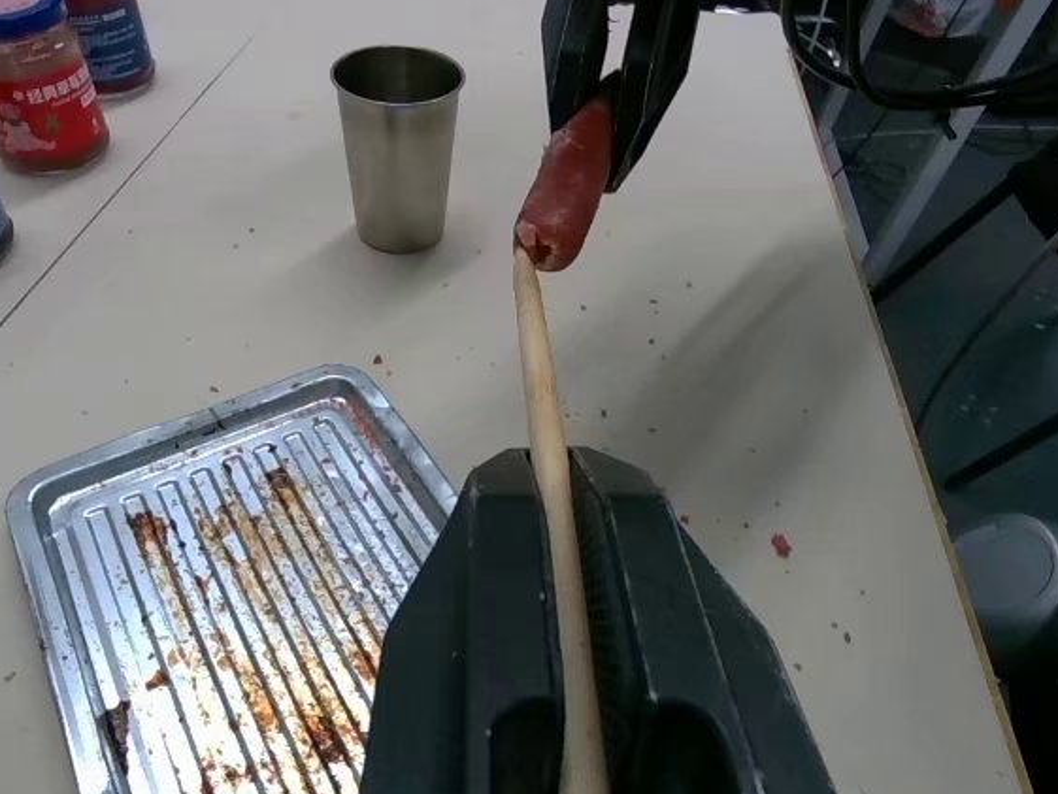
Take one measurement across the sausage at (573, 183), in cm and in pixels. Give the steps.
Physical span ≈ 1.3 cm
Opposite edges: (540, 170), (600, 194)
Span in the image = √((600 - 540)² + (194 - 170)²) = 65 px
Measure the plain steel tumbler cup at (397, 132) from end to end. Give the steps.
Physical span ≈ 9.7 cm
Opposite edges: (397, 48), (397, 251)
Span in the image = 251 - 48 = 203 px
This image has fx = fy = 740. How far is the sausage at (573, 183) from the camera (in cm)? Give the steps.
Depth = focal length · physical span / span in the image = 740 · 1.3 / 65 = 14.8 cm
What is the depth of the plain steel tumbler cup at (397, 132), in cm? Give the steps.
Depth = focal length · physical span / span in the image = 740 · 9.7 / 203 = 35.4 cm
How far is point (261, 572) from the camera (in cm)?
24.9
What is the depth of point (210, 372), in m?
0.32
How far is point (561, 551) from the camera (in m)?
0.08
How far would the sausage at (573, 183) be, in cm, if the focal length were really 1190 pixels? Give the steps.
Depth = focal length · physical span / span in the image = 1190 · 1.3 / 65 = 23.8 cm
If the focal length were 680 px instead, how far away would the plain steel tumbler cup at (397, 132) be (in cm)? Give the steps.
Depth = focal length · physical span / span in the image = 680 · 9.7 / 203 = 32.5 cm
